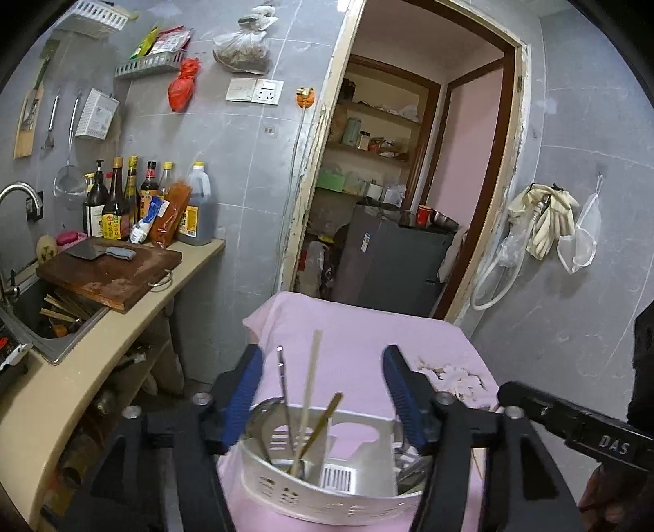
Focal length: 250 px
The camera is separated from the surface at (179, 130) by 61.1 centimetres.
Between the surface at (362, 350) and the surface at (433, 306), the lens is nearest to the surface at (362, 350).
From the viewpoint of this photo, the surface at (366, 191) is 188.5 centimetres away.
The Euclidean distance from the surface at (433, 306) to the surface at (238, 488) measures 137.4 centimetres.
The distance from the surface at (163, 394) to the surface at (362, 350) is 103.7 centimetres.
